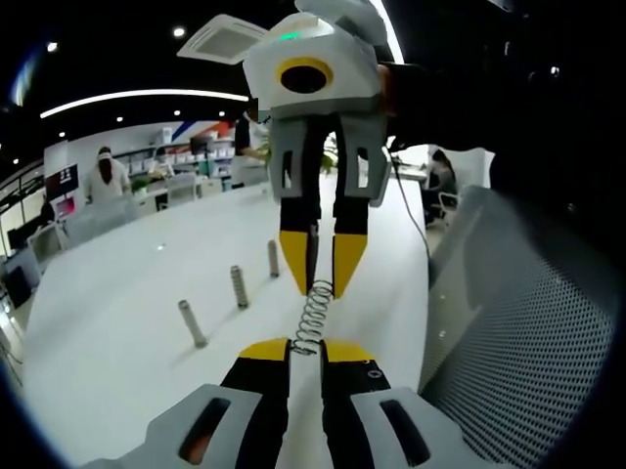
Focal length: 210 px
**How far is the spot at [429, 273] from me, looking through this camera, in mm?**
The depth is 339 mm.

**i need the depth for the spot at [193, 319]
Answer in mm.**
That's 172 mm.

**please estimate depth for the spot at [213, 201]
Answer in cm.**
Somewhere near 100.9 cm.

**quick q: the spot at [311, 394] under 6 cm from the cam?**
Nope

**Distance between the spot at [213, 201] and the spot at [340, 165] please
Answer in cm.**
About 104.7 cm apart.

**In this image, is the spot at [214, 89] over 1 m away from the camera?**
Yep

